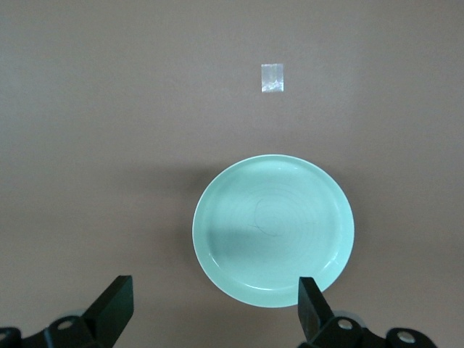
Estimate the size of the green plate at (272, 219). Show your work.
Physical span: about 18.1 cm
Opposite edges: (193, 230), (353, 230)
Span in pixels = 353 - 193 = 160 px
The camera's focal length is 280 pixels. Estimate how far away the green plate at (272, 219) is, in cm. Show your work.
Distance = focal length * physical span / span in pixels = 280 * 18.1 / 160 = 31.7 cm
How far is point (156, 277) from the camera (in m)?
0.352
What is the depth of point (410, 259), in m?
0.332
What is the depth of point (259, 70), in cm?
30.3
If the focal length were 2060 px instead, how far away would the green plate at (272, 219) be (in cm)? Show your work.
Distance = focal length * physical span / span in pixels = 2060 * 18.1 / 160 = 233.0 cm
